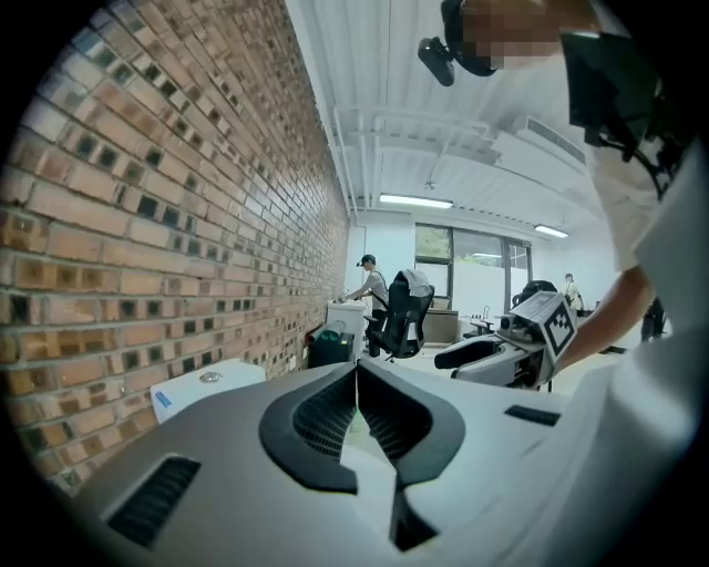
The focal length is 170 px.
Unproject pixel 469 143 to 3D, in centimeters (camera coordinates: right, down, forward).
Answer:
(145.6, -175.5, 155.3)

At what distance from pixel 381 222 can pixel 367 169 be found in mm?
1363

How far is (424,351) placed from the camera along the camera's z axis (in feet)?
8.998

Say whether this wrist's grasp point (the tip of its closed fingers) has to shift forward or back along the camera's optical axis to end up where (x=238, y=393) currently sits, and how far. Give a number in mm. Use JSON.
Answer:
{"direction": "back", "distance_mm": 54}

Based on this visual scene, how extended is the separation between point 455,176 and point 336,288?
2.712m

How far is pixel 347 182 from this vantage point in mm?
2374

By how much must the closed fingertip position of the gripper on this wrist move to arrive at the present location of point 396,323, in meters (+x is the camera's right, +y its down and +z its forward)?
(0.367, 0.372, 1.416)

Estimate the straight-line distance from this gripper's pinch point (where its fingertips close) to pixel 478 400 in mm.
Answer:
74

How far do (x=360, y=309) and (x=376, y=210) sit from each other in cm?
237.4

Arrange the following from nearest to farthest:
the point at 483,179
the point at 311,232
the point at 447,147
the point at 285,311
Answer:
the point at 285,311 < the point at 311,232 < the point at 447,147 < the point at 483,179

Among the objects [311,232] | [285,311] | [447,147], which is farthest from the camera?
[447,147]

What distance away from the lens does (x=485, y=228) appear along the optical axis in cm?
337.5

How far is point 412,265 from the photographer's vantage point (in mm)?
3297

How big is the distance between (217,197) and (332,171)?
170.9 centimetres

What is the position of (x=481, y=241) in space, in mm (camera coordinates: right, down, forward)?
(3063, -910, 3499)

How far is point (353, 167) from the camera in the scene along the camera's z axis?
2.388 metres

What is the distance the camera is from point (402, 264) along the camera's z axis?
130.61 inches

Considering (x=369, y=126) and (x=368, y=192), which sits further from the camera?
(x=368, y=192)

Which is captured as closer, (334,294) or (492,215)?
(334,294)

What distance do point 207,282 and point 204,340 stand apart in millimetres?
199

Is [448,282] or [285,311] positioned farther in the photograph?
[448,282]

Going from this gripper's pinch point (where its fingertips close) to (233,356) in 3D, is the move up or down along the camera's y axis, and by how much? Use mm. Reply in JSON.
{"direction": "down", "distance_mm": 270}

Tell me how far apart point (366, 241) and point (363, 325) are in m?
1.878

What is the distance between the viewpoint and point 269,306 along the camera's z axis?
2.811 feet

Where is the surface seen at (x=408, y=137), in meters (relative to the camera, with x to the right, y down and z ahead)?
(0.670, -1.826, 1.729)

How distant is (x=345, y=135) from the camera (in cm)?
175.1

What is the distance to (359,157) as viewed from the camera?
84.05 inches
